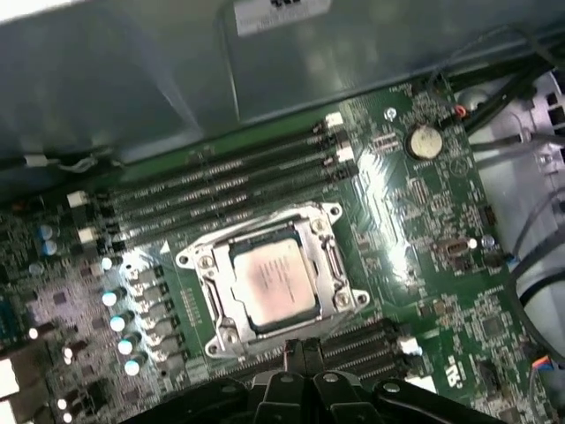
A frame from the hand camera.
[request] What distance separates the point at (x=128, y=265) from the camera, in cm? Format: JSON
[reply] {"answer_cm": 20.4}
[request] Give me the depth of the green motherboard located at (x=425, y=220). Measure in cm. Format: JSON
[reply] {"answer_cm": 21.7}
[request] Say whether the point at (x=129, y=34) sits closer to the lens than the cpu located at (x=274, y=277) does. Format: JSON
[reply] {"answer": true}
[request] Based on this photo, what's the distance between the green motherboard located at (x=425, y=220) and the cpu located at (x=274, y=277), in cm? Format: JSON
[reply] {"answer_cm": 10.0}
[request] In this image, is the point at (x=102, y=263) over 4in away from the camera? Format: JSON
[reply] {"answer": true}
